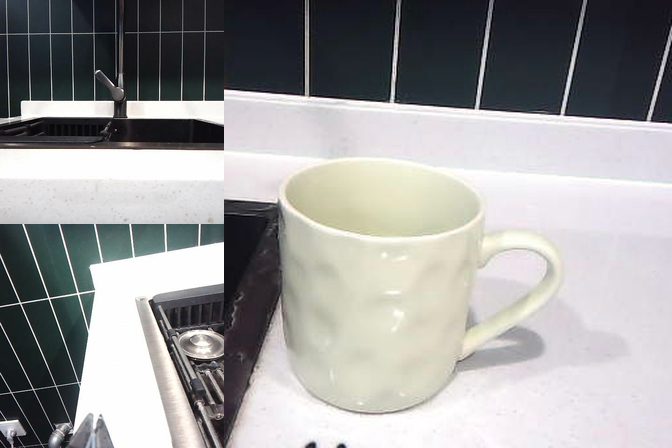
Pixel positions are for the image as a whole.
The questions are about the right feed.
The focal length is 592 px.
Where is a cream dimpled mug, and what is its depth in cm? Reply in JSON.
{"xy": [381, 285], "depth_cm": 23.7}
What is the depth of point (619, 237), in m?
0.454
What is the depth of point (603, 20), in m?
0.506
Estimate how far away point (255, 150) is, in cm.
55.0
